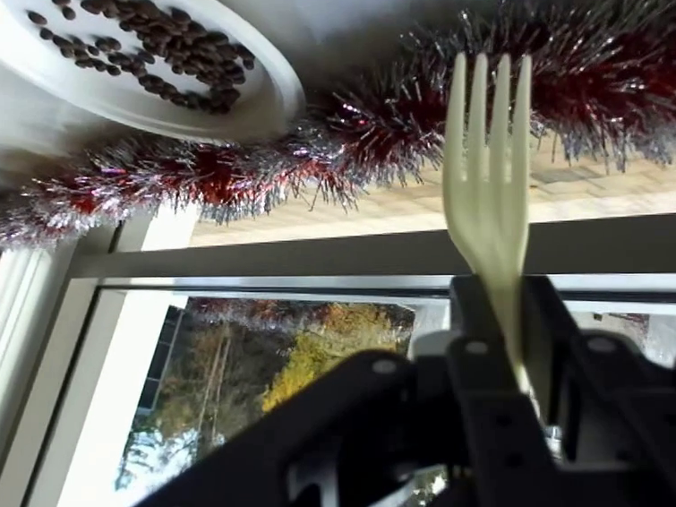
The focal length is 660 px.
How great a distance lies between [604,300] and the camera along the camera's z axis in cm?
51.2

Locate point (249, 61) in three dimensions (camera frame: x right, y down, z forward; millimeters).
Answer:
(-54, -119, 408)

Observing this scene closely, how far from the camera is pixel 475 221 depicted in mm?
167

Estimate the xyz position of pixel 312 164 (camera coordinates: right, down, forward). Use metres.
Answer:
(-0.017, -0.060, 0.439)

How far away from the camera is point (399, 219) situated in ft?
2.095

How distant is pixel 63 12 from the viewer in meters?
0.409

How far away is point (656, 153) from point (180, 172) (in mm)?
374

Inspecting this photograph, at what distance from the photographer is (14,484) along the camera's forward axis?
1167 millimetres

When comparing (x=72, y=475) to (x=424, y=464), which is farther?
(x=72, y=475)

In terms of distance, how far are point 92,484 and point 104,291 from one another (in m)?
0.362

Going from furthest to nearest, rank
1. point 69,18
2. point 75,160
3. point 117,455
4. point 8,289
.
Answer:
point 117,455 > point 8,289 > point 75,160 > point 69,18

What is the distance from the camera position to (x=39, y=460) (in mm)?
1200

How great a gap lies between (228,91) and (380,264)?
9.73 inches

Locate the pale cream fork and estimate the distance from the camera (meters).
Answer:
(488, 182), 0.170 meters

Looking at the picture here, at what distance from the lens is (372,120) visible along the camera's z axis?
0.374 m

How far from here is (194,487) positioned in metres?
0.092

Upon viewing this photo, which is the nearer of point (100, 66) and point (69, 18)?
point (69, 18)

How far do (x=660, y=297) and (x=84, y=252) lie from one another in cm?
99.2
